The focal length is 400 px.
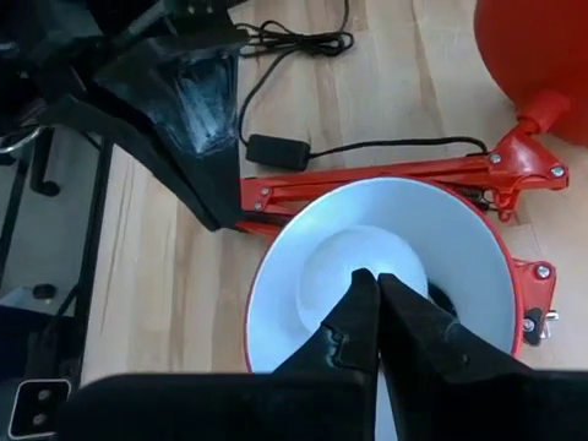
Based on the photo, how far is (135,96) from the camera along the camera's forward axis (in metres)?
0.146

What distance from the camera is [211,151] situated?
0.548 feet

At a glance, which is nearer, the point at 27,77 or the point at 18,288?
the point at 27,77

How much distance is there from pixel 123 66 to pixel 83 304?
13.43 inches

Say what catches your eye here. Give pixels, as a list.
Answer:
- bulb [352, 263]

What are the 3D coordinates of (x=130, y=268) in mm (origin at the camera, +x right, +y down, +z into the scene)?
(-157, 47, 404)

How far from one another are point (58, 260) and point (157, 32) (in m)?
1.687

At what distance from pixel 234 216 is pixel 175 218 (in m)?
0.239

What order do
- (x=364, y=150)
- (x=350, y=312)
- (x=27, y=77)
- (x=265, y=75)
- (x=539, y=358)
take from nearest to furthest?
(x=350, y=312) < (x=27, y=77) < (x=539, y=358) < (x=364, y=150) < (x=265, y=75)

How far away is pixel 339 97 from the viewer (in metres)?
0.368

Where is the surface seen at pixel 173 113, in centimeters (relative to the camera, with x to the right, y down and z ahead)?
(-4.5, -4.0, 15.5)

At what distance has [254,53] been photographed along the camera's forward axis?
435mm

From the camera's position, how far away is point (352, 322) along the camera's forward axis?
0.074m

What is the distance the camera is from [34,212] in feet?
5.735

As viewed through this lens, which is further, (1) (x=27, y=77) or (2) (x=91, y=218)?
(2) (x=91, y=218)

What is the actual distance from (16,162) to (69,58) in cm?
214.1

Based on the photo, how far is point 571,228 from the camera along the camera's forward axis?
9.79 inches

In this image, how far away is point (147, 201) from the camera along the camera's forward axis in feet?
1.398
